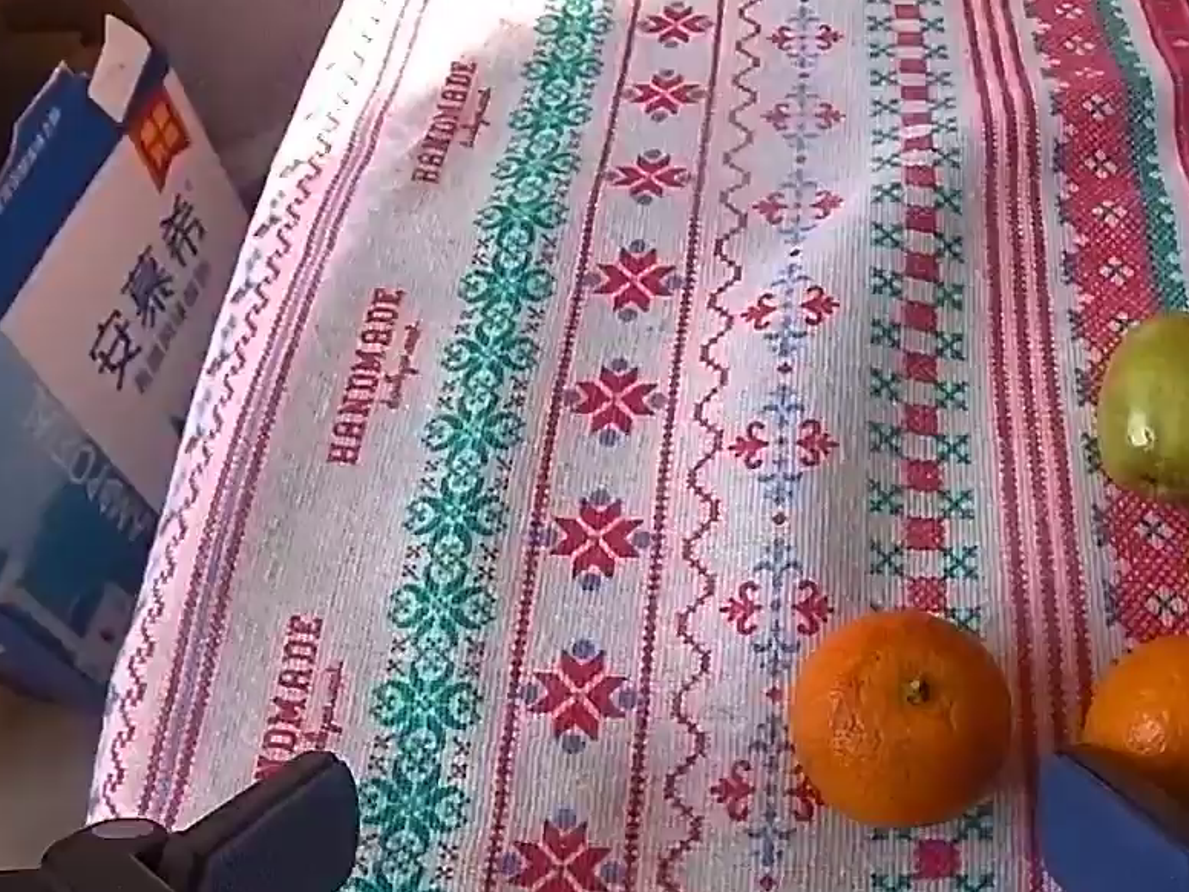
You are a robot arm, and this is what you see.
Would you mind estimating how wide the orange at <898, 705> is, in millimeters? Maybe 31 mm.
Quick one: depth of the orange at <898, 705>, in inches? The depth is 6.0 in.
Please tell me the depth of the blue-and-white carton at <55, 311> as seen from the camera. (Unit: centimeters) I'd estimate 39.5 cm.
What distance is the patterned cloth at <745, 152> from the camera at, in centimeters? I'd estimate 24.1 cm.
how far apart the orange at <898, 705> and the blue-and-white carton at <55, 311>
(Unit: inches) roughly 15.1 in
